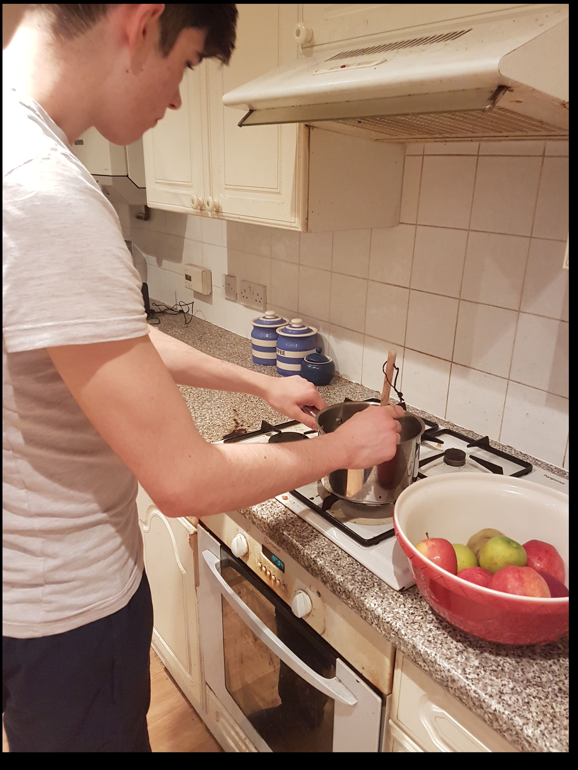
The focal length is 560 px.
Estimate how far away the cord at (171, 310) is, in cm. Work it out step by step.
Edges: (148, 314), (193, 314)
Real span ≈ 18.5 cm
Span in pixels = 193 - 148 = 45 px
Distance from the camera = focal length · real span / span in pixels = 560 · 18.5 / 45 = 230.2 cm
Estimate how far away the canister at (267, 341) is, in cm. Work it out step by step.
Edges: (273, 310), (258, 364)
Real span ≈ 18.0 cm
Span in pixels = √((273 - 258)² + (364 - 310)²) = 56 px
Distance from the camera = focal length · real span / span in pixels = 560 · 18.0 / 56 = 180.0 cm
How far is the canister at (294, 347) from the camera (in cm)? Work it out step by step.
Edges: (296, 318), (296, 374)
Real span ≈ 17.2 cm
Span in pixels = 374 - 318 = 56 px
Distance from the camera = focal length · real span / span in pixels = 560 · 17.2 / 56 = 172.0 cm
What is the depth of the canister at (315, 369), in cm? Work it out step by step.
Edges: (321, 348), (302, 377)
Real span ≈ 10.3 cm
Span in pixels = √((321 - 302)² + (377 - 348)²) = 35 px
Distance from the camera = focal length · real span / span in pixels = 560 · 10.3 / 35 = 164.8 cm
